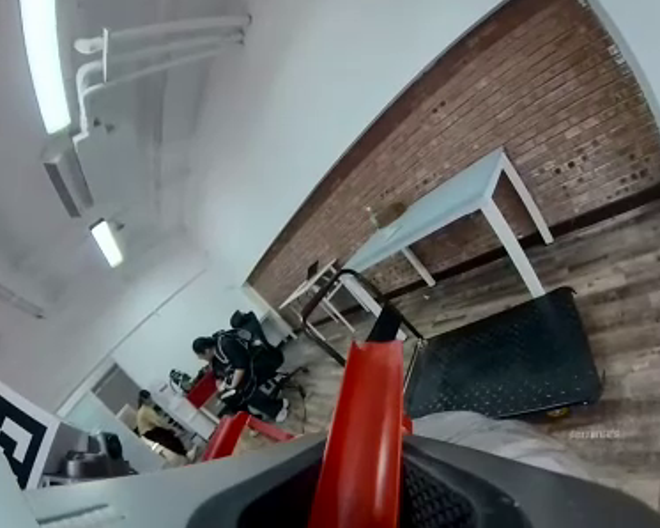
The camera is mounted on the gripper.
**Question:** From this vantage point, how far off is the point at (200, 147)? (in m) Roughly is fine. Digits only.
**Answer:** 3.2

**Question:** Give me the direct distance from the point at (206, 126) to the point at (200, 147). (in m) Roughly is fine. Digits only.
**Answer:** 0.4

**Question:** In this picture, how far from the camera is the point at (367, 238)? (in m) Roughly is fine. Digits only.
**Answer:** 2.6

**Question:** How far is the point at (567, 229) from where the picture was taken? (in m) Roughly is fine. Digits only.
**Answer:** 1.4

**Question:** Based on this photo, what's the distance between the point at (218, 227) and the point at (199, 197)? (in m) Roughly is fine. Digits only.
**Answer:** 0.5

